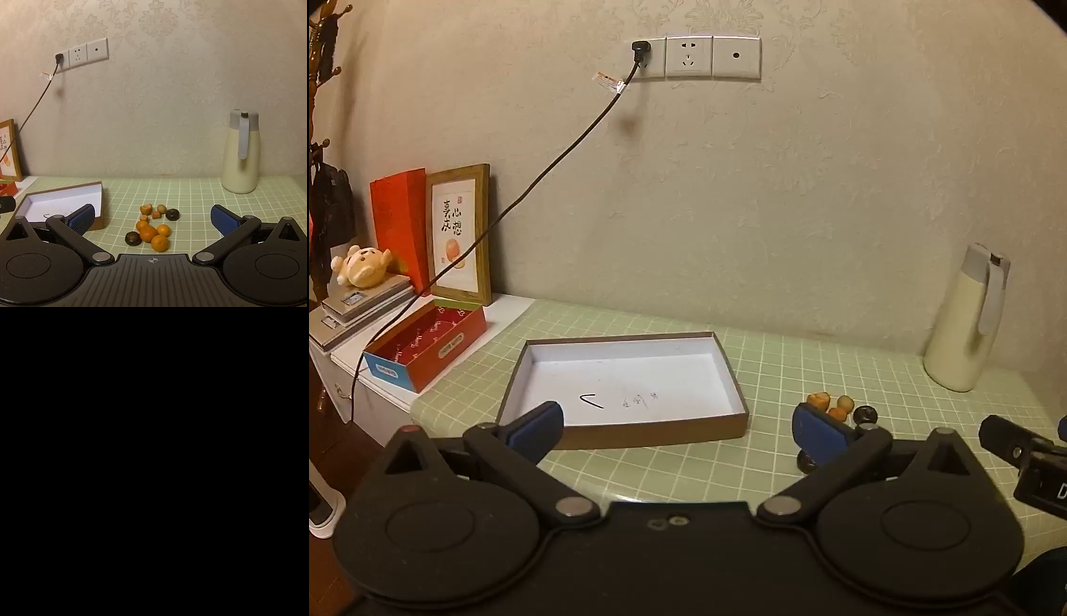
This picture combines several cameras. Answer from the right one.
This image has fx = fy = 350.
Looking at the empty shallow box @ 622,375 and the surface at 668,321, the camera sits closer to the empty shallow box @ 622,375.
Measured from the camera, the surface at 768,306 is 0.709 m away.
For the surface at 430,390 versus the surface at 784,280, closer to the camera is the surface at 430,390.
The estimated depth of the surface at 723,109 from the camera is 0.555 m.
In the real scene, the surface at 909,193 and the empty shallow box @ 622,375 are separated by 0.619 m, point to point.
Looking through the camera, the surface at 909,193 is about 0.531 m away.
